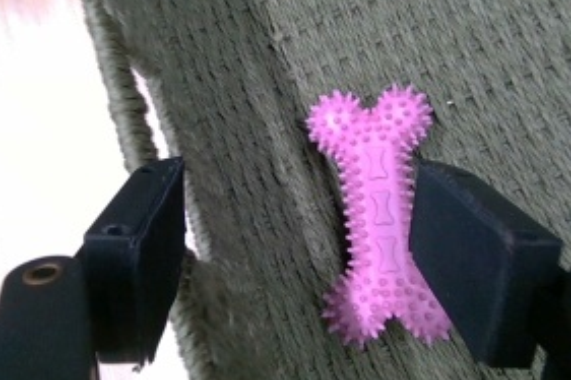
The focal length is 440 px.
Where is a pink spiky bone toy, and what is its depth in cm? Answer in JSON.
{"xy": [368, 139], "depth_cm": 20.3}
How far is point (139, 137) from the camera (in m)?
0.132
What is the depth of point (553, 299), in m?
0.066
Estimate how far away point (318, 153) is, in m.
0.237
